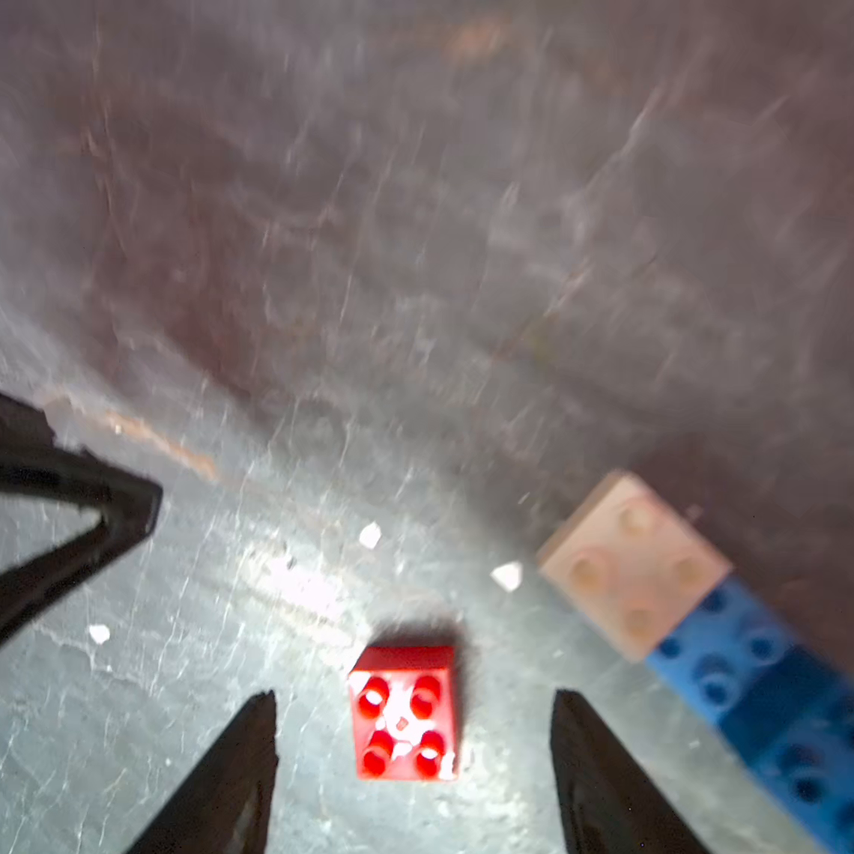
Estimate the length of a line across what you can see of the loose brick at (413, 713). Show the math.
True size ≈ 3.2 cm
Edge pixels: (352, 716), (456, 711)
Size in the image = √((456 - 352)² + (716 - 711)²) = 104 px
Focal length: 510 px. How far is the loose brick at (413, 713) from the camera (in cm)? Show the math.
Depth = focal length · true size / size in the image = 510 · 3.2 / 104 = 15.7 cm
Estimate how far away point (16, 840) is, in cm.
20.4
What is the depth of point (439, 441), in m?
0.172
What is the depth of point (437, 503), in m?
0.173
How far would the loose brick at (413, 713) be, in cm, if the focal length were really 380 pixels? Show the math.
Depth = focal length · true size / size in the image = 380 · 3.2 / 104 = 11.7 cm
